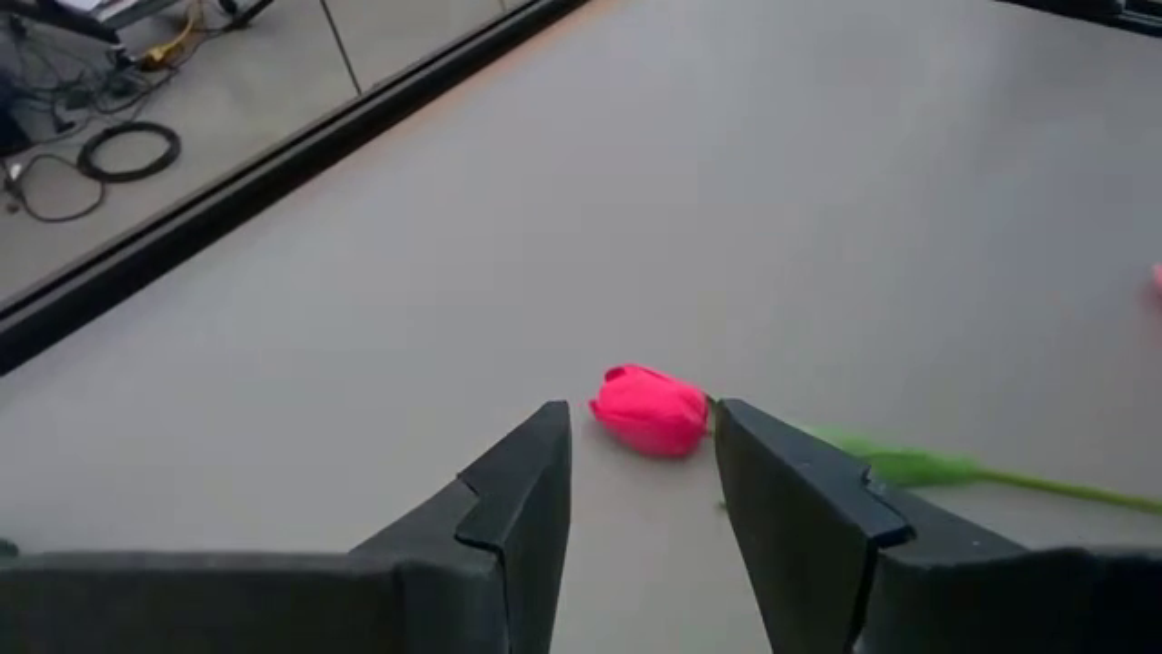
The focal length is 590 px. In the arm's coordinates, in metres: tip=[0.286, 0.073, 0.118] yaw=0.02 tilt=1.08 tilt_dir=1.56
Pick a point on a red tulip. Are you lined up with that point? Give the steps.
Red tulip: at (649, 409)
Where the gripper would land, going straight down: (597, 624)
Error right in the picture ≈ 0.019 m
Error up in the picture ≈ 0.072 m
Picture right, in the arm's axes = (cos(yaw), sin(yaw)) = (cos(0.02), sin(0.02)) = (1.000, 0.020)
Picture up, in the arm's axes = (-sin(yaw), cos(yaw)) = (-0.020, 1.000)
Move = error right × picture right + error up × picture up = 0.019 × (1.000, 0.020) + 0.072 × (-0.020, 1.000) = (0.018, 0.072) m
Goal = tip + move = (0.286, 0.073) + (0.018, 0.072) = (0.304, 0.145) m
Distance to move = √(0.018² + 0.072²) = 0.074 m
Lined up (within 0.02 m)? 0.074 ≥ 0.02, so no
